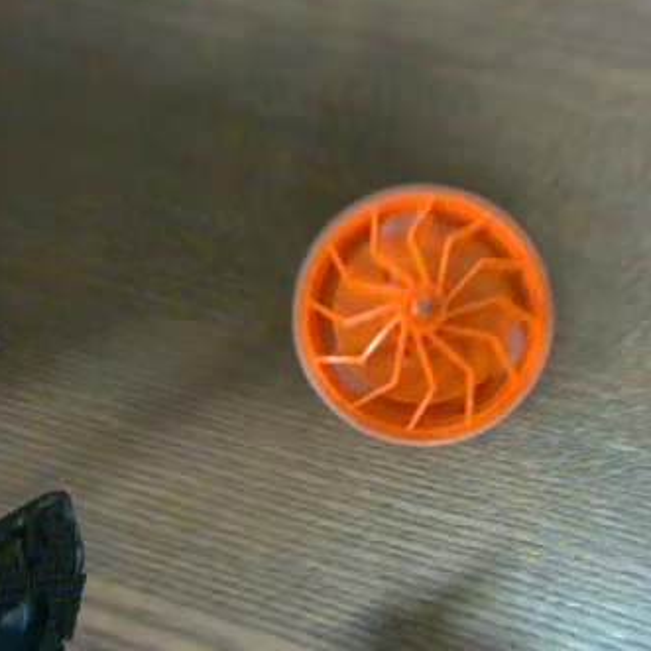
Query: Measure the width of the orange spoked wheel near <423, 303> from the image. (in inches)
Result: I'd say 2.0 inches.
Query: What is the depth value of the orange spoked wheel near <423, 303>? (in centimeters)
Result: Estimated at 12.1 centimeters.
